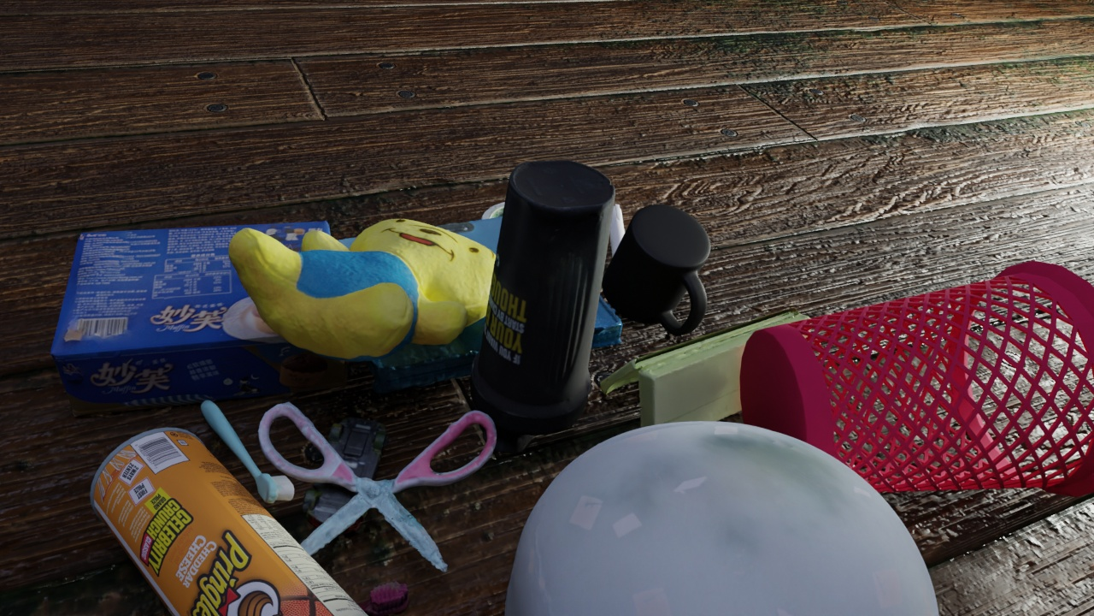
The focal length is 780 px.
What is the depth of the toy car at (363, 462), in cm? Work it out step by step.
Edges: (303, 503), (386, 435)
Real size parallel to the image plane ≈ 7.6 cm
Size in pixels = √((386 − 303)² + (503 − 435)²) = 107 px
Depth = focal length × real size ÷ size in pixels = 780 × 7.6 ÷ 107 = 55.4 cm
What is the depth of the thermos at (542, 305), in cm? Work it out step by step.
Edges: (547, 161), (510, 451)
Real size parallel to the image plane ≈ 21.6 cm
Size in pixels = √((547 − 510)² + (451 − 161)²) = 292 px
Depth = focal length × real size ÷ size in pixels = 780 × 21.6 ÷ 292 = 57.7 cm
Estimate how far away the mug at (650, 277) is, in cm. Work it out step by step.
Edges: (667, 205), (668, 332)
Real size parallel to the image plane ≈ 12.1 cm
Size in pixels = √((668 − 667)² + (332 − 205)²) = 127 px
Depth = focal length × real size ÷ size in pixels = 780 × 12.1 ÷ 127 = 74.3 cm
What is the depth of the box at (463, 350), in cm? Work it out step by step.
Edges: (372, 370), (618, 316)
Real size parallel to the image plane ≈ 23.4 cm
Size in pixels = √((618 − 372)² + (370 − 316)²) = 252 px
Depth = focal length × real size ÷ size in pixels = 780 × 23.4 ÷ 252 = 72.4 cm
